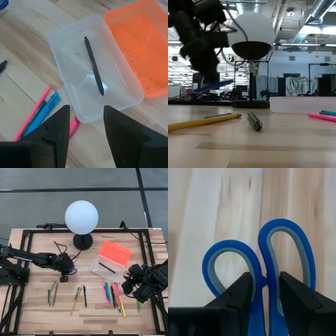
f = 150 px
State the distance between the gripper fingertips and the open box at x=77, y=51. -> 26.3 cm.
